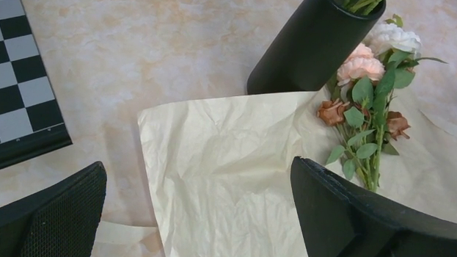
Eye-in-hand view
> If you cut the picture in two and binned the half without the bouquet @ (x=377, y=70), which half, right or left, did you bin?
Left.
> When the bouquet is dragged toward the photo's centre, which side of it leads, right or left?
Left.
